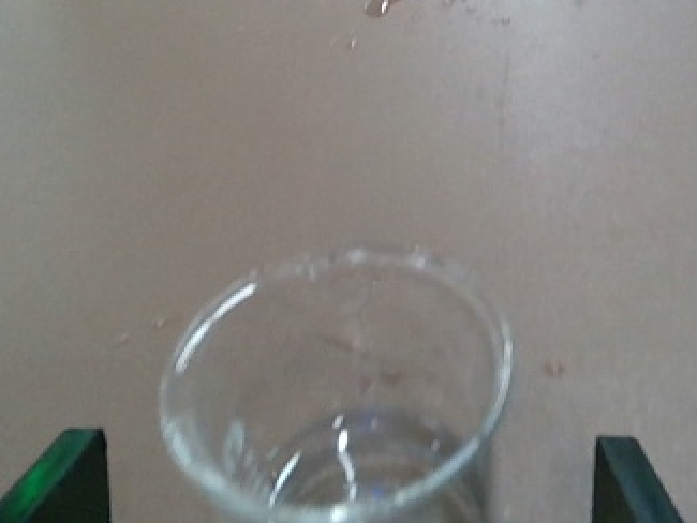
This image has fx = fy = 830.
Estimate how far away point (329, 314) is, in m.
0.204
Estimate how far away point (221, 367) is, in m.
0.193
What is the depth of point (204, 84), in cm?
30.2
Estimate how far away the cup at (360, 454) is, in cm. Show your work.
Physical size ≈ 6.3 cm
Opposite edges: (170, 454), (490, 454)
Size in pixels = 490 − 170 = 320 px
Distance = focal length × physical size / size in pixels = 830 × 6.3 / 320 = 16.3 cm
